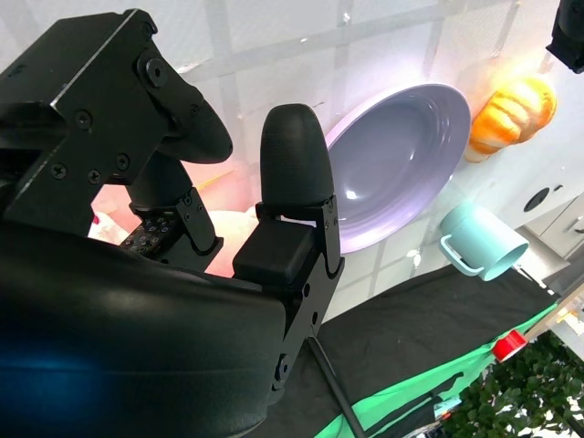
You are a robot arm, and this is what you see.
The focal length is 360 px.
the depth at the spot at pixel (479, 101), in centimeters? About 37.5 centimeters
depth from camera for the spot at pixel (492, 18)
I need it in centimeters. About 30.4 centimeters
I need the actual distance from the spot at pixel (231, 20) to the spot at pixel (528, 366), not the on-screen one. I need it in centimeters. About 438.6 centimeters
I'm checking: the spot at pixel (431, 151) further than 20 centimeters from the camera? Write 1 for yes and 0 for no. 1
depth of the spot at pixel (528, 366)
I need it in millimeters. About 3548 millimeters
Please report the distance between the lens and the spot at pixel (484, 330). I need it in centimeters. About 94.5 centimeters
